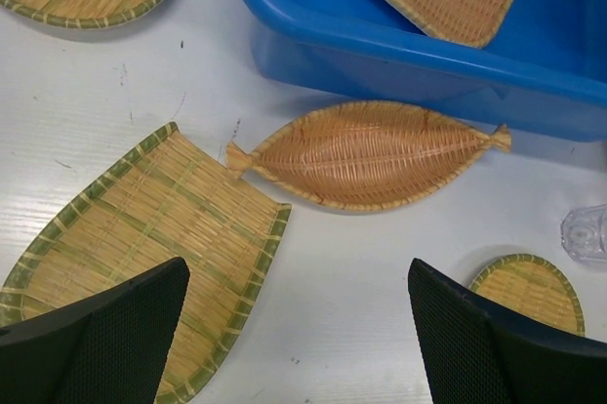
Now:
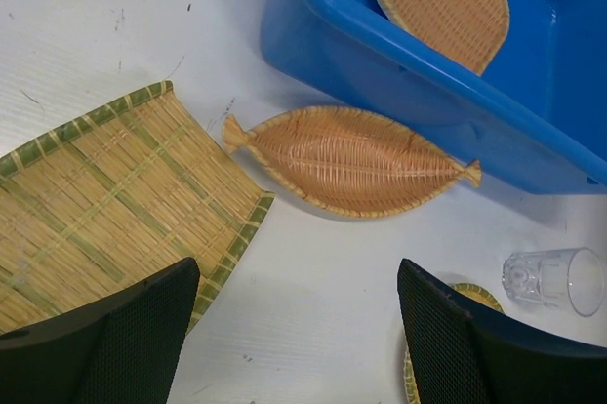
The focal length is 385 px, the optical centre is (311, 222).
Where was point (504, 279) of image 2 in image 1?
[563, 241]
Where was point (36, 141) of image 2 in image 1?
[71, 204]
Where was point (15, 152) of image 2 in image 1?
[56, 218]
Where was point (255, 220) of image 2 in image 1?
[275, 233]
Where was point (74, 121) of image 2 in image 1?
[98, 179]
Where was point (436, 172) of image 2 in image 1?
[461, 145]
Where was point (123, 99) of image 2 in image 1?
[135, 149]
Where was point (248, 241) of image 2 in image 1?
[272, 255]
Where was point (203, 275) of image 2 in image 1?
[236, 293]
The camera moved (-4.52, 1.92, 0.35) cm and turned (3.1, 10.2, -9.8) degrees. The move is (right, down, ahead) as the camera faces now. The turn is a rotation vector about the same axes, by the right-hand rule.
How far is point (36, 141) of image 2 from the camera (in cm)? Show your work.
Same point in image 1: (71, 204)
Lens distortion: small
Corrected for the turn = (71, 204) rotated by (-3.1, -10.2, 9.8) degrees = (-30, 171)
Disparity in x = -30 - 36 = -66 px
Pixels from centre = -30 - 311 = -341 px
Depth = (focal length * move right - pixels from centre * move ahead) / disparity = (385 * (-4.52) - (-341) * 0.35) / (-66) = (-1740.2 - (-119.35)) / (-66) = -1620.85 / (-66) = 24.6 cm
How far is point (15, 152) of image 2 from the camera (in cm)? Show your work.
Same point in image 1: (56, 218)
Lens distortion: small
Corrected for the turn = (56, 218) rotated by (-3.1, -10.2, 9.8) degrees = (-52, 183)
Disparity in x = -52 - 15 = -67 px
Pixels from centre = -52 - 311 = -363 px
Depth = (focal length * move right - pixels from centre * move ahead) / disparity = (385 * (-4.52) - (-363) * 0.35) / (-67) = (-1740.2 - (-127.05)) / (-67) = -1613.15 / (-67) = 24.1 cm
